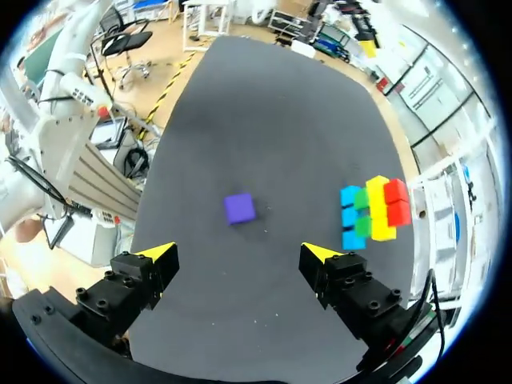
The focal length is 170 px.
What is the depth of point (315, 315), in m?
0.184
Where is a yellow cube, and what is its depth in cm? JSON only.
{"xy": [382, 232], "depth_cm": 17.2}
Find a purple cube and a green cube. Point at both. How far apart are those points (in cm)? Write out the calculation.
Purple cube: at (238, 206), depth ≈ 19.0 cm
Green cube: at (363, 223), depth ≈ 20.8 cm
Offset across the image ≈ 19.0 cm
Depth offset = 20.8 - 19.0 = 1.8 cm
Distance = √(offset across the image² + depth offset²) = √(19.0² + 1.8²) = 19.1 cm
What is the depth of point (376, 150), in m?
0.341
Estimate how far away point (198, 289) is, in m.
0.174
